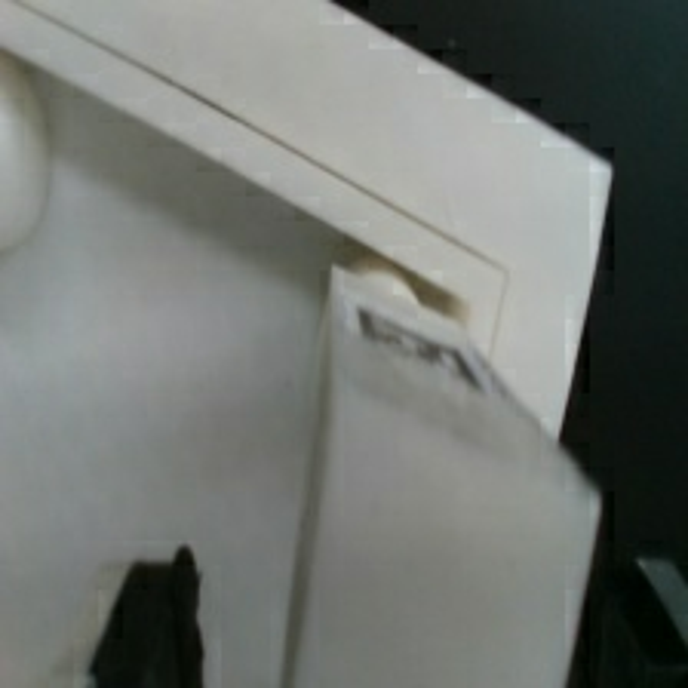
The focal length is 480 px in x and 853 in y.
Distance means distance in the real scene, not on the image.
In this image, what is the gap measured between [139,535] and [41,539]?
31 millimetres

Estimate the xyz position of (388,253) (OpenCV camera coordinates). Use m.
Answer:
(0.009, -0.012, 0.116)

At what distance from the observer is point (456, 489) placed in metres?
0.057

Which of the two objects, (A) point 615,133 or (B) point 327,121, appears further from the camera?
(A) point 615,133

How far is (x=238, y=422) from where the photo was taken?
0.148 m

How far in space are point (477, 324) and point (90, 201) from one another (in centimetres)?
11.0

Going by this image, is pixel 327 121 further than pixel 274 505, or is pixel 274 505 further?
pixel 274 505

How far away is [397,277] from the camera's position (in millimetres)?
120

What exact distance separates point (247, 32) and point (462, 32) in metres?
0.063

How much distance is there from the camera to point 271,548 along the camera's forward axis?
15.3 centimetres

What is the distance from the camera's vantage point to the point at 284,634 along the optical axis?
156mm

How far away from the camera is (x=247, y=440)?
0.149 metres

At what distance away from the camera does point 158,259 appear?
143 millimetres

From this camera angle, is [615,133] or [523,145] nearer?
[523,145]

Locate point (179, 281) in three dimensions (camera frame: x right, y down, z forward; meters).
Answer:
(-0.050, -0.010, 0.143)

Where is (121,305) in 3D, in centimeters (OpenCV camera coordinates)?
(-6.7, -0.5, 14.4)

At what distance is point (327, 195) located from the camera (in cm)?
11.4

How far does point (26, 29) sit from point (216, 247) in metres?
0.053

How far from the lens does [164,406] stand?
0.147m

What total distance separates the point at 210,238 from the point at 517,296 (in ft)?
0.280
